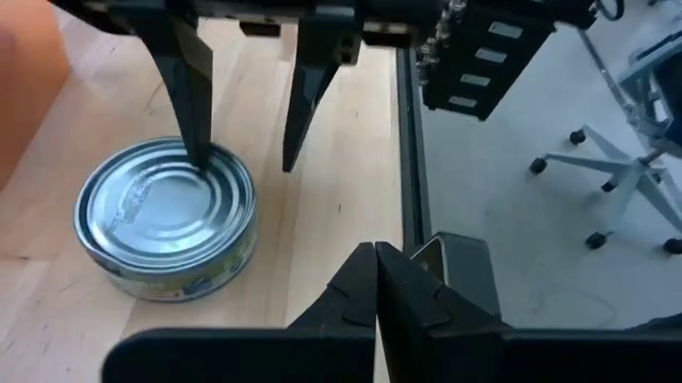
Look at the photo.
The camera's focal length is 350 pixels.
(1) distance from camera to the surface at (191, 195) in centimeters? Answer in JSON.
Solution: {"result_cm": 17.2}
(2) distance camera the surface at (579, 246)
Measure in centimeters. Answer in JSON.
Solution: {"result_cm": 138.1}
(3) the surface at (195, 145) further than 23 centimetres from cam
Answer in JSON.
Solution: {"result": false}
